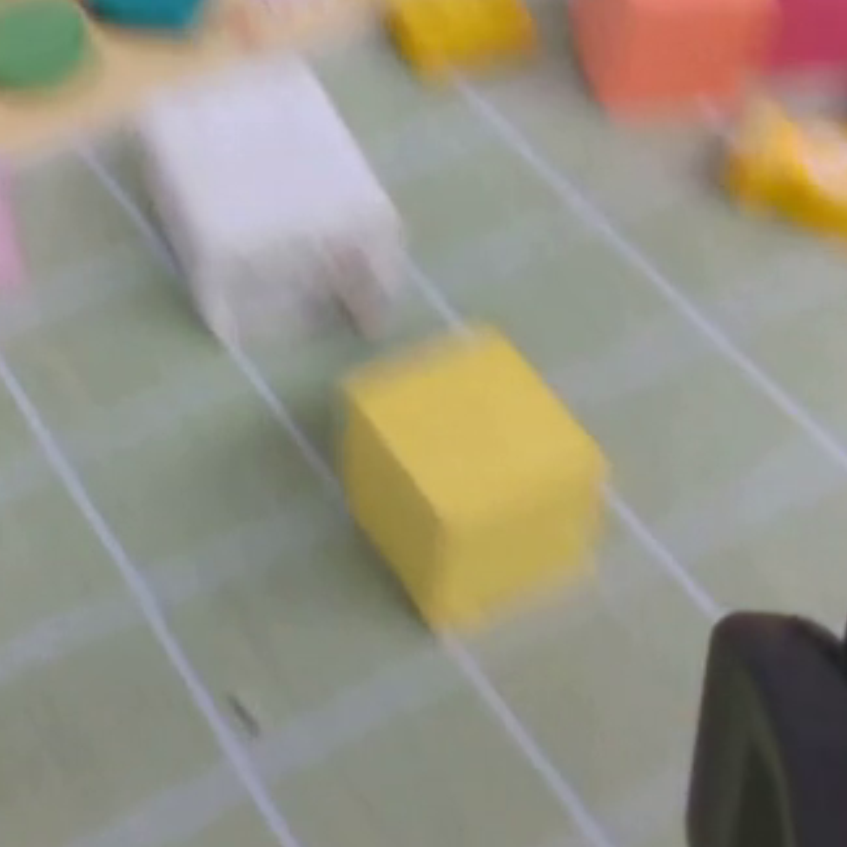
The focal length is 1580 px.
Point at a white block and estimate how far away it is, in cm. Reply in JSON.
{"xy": [280, 220], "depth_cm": 34.9}
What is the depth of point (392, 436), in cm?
30.0
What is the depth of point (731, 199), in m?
0.390
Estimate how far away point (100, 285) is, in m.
0.379
